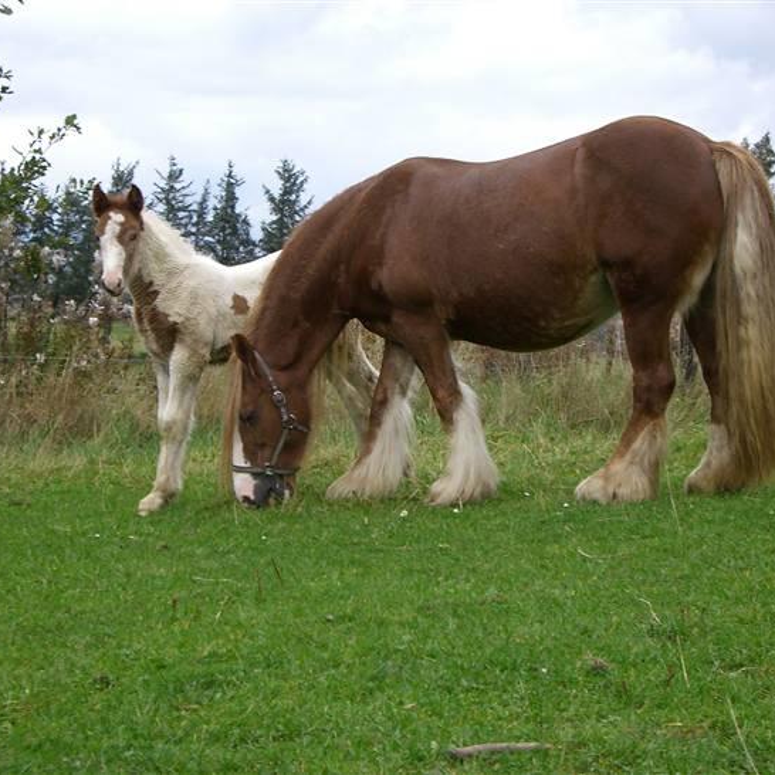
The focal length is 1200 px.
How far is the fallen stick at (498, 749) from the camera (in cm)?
347.9
